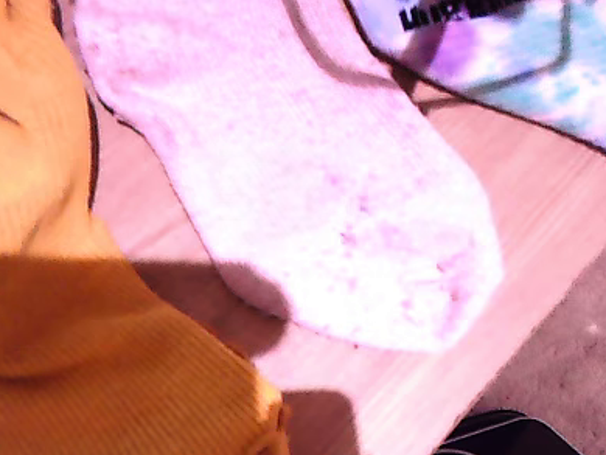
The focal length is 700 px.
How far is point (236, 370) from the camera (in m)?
0.195
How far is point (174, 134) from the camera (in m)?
0.241
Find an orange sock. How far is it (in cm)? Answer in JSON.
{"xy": [24, 347], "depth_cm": 19.6}
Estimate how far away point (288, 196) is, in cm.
24.2
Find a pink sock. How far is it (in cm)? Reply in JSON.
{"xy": [313, 179], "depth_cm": 24.4}
